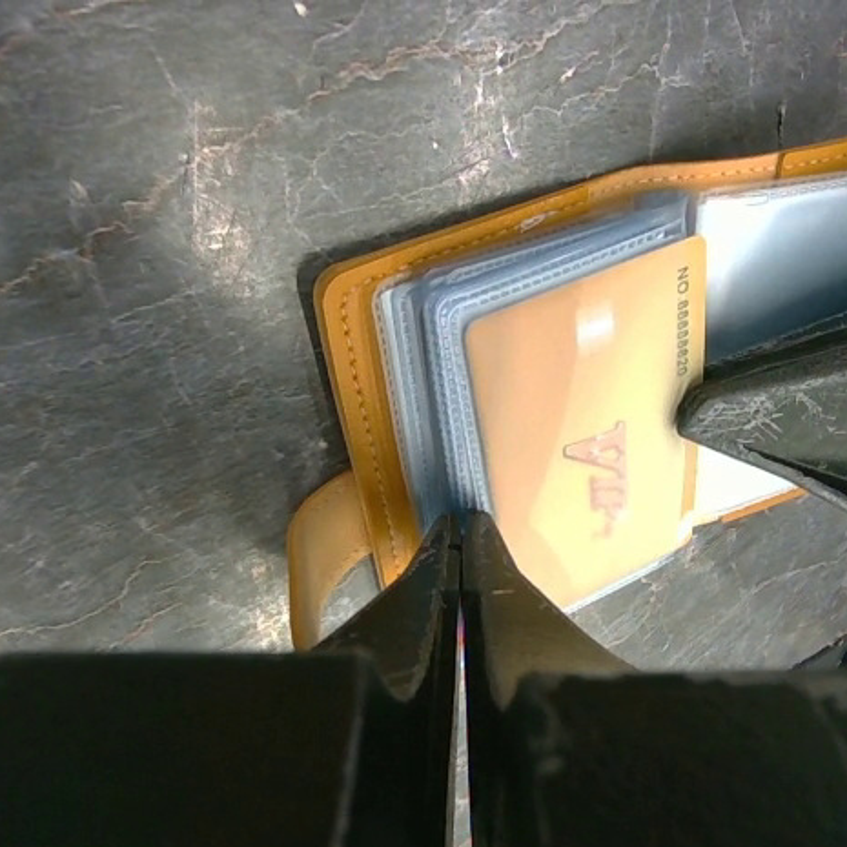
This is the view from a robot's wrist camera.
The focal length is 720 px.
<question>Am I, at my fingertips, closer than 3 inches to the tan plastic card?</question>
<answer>Yep</answer>
